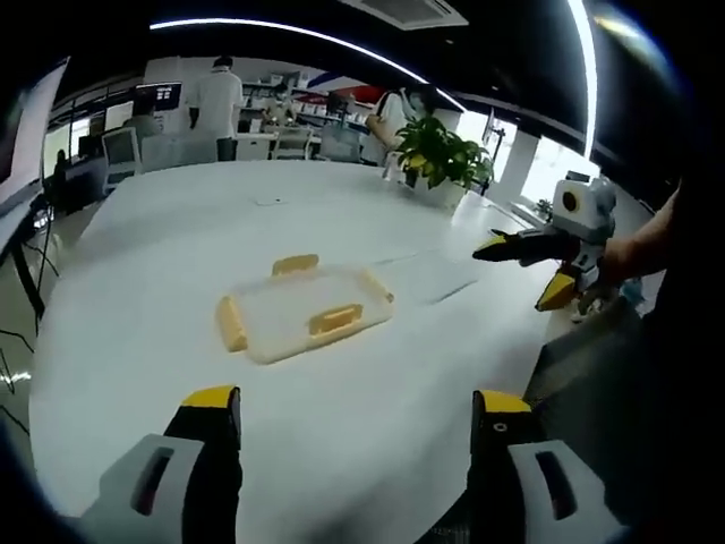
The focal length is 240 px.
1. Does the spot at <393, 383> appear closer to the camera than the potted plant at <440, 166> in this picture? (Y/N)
Y.
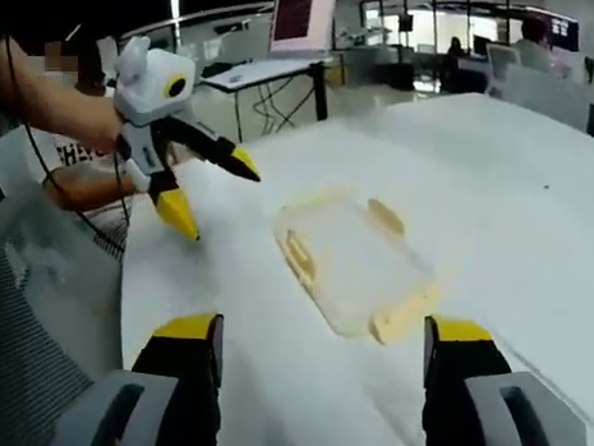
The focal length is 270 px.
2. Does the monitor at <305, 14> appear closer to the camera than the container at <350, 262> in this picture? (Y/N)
N.
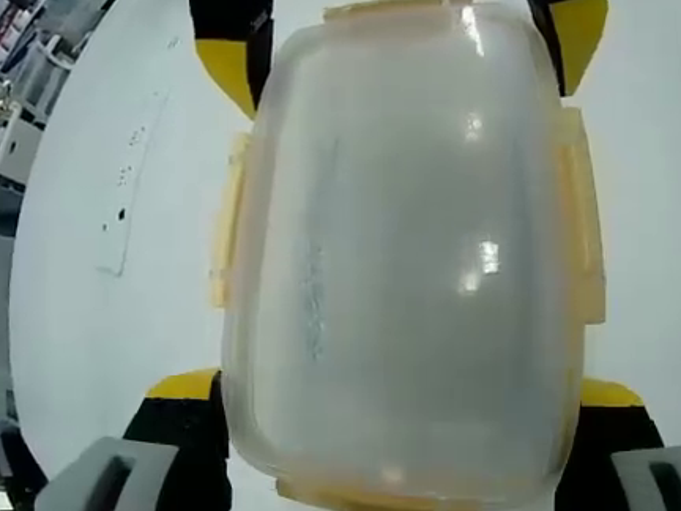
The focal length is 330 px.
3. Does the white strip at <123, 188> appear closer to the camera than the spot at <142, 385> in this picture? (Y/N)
N.
